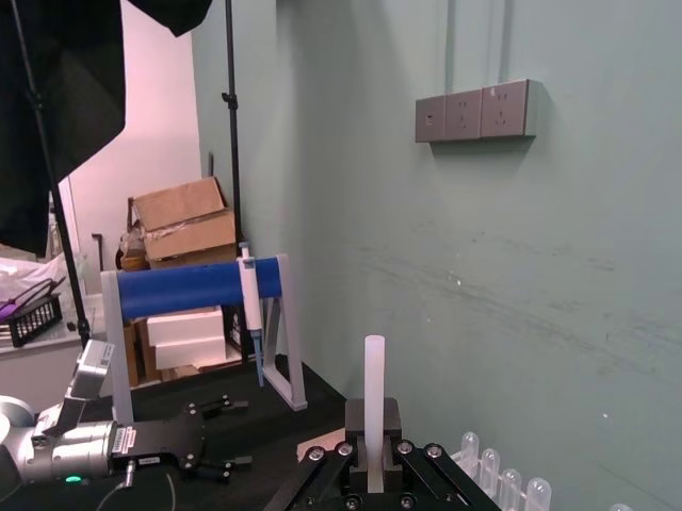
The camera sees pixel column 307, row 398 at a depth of 0.794 m.
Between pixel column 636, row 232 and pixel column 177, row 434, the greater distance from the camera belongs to pixel column 636, row 232.
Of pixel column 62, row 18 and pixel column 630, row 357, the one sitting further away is pixel column 62, row 18.
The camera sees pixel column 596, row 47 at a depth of 0.602 m.
